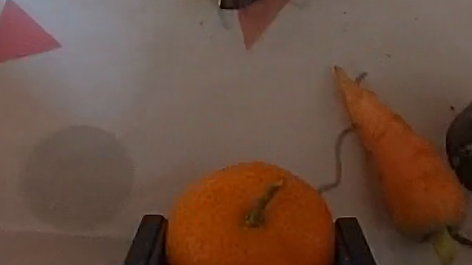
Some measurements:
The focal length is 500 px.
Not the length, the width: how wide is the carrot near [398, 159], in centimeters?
1.9 cm
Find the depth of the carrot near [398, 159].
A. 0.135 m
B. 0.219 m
A
